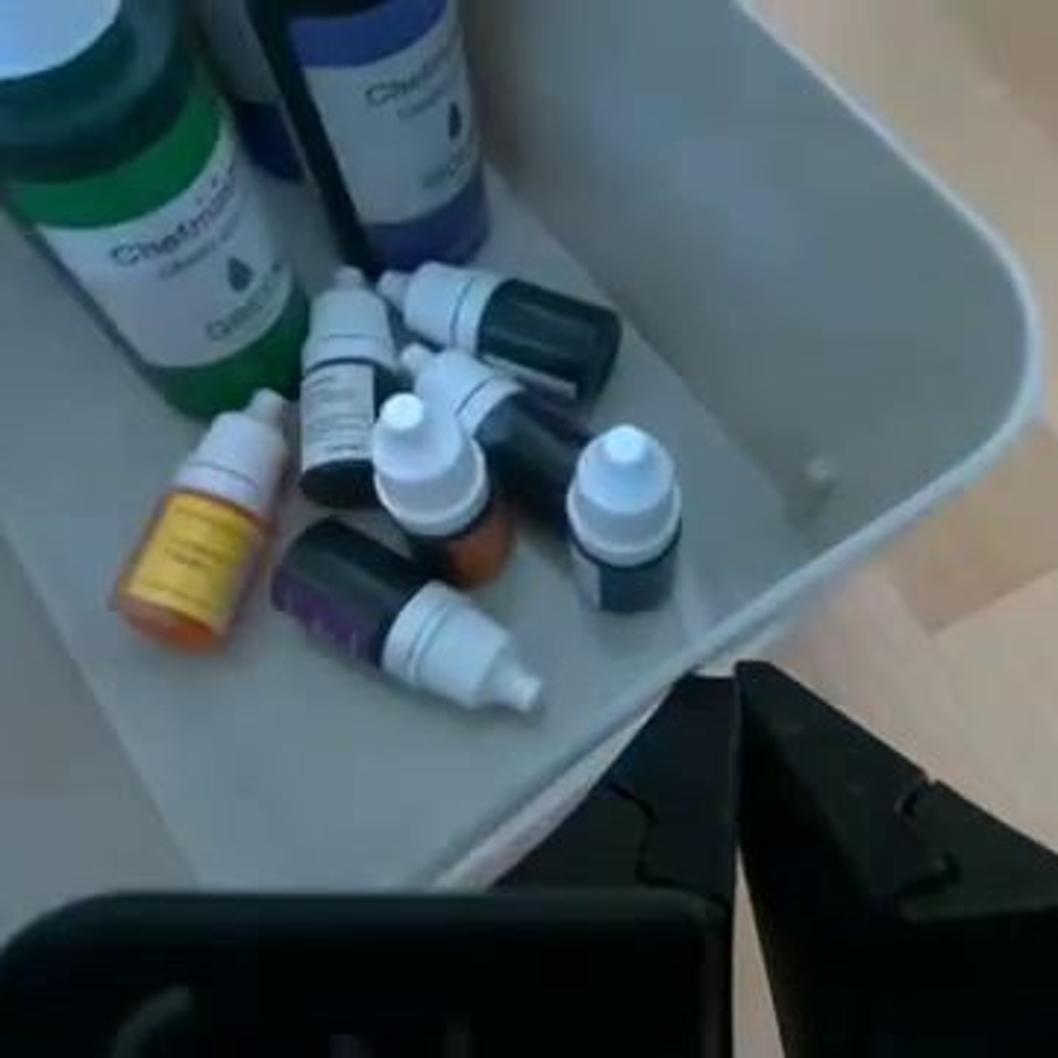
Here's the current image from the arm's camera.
If the fingers spread to 3.5 centimeters, is the orange bottle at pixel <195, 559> too wide for them?
=> No.
With the gripper fingers opening to 3 centimeters, is the white cap at pixel <233, 468> narrow enough to fit between them?
=> Yes.
